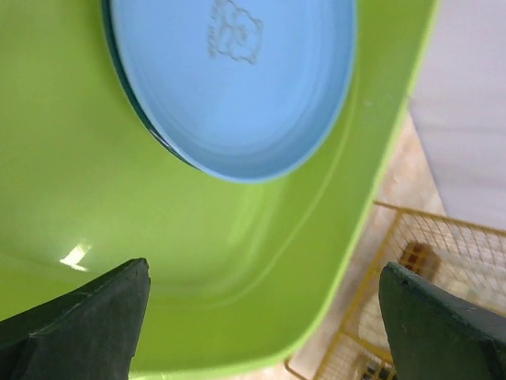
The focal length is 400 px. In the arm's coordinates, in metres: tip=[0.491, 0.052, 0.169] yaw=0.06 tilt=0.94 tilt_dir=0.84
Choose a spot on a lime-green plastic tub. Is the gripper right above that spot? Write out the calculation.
Lime-green plastic tub: pixel (28, 189)
Where the gripper would land: (101, 208)
Gap right in the image ≈ -0.040 m
Gap up in the image ≈ 0.017 m
Image right, in the arm's axes = (cos(yaw), sin(yaw)) = (cos(0.06), sin(0.06)) = (0.998, 0.060)
Image up, in the arm's axes = (-sin(yaw), cos(yaw)) = (-0.060, 0.998)
Move = gap right × image right + gap up × image up = -0.040 × (0.998, 0.060) + 0.017 × (-0.060, 0.998) = (-0.041, 0.015) m
Goal = tip + move = (0.491, 0.052) + (-0.041, 0.015) = (0.450, 0.067) m
Length of the move = √((-0.041)² + 0.015²) = 0.044 m
Lined up (within 0.02 m)? 0.044 ≥ 0.02, so no
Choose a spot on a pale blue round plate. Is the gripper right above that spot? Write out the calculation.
Pale blue round plate: pixel (235, 66)
Where the gripper would land: (101, 208)
Gap right in the image ≈ 0.094 m
Gap up in the image ≈ 0.088 m
Image right, in the arm's axes = (cos(yaw), sin(yaw)) = (cos(0.06), sin(0.06)) = (0.998, 0.060)
Image up, in the arm's axes = (-sin(yaw), cos(yaw)) = (-0.060, 0.998)
Move = gap right × image right + gap up × image up = 0.094 × (0.998, 0.060) + 0.088 × (-0.060, 0.998) = (0.089, 0.093) m
Goal = tip + move = (0.491, 0.052) + (0.089, 0.093) = (0.580, 0.145) m
Length of the move = √(0.089² + 0.093²) = 0.129 m
Lined up (within 0.02 m)? 0.129 ≥ 0.02, so no
